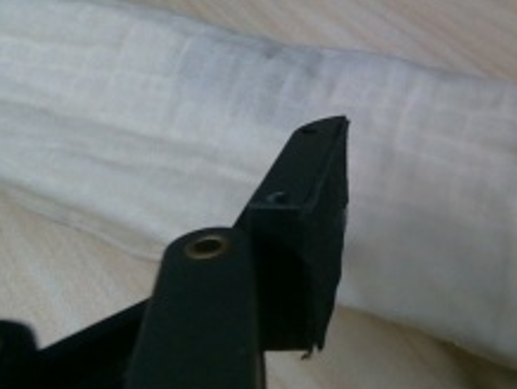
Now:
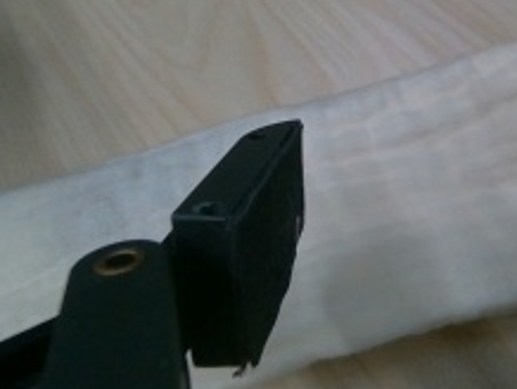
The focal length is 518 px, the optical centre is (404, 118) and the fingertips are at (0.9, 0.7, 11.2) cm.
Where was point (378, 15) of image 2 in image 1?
[303, 4]
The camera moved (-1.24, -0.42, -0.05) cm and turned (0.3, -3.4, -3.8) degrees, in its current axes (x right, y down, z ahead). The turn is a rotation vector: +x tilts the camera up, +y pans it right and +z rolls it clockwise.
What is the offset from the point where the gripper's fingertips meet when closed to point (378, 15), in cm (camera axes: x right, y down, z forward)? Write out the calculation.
Same point in image 1: (303, 4)
Lens distortion: small
Without the rotation = (303, 4) rotated by (-0.3, 3.4, 3.8) degrees = (342, 3)
Disparity in x = 342 - 378 = -36 px
Pixels from centre = 342 - 404 = -62 px
Depth = (focal length * move right - pixels from centre * move ahead) / disparity = (518 * (-1.24) - (-62) * (-0.05)) / (-36) = (-642.32 - 3.1) / (-36) = -645.42 / (-36) = 17.9 cm
Right of the camera = (x - centre x) * depth / focal length = (378 - 404) * 17.9 / 518 = -0.9 cm
Down from the camera = (y - centre y) * depth / focal length = (15 - 118) * 17.9 / 518 = -3.6 cm
Offset = (right, down, depth) - fingertips = (-0.9, -3.6, 17.9) - (0.9, 0.7, 11.2) = (-1.8, -4.3, 6.7) cm
Between the fingers? no
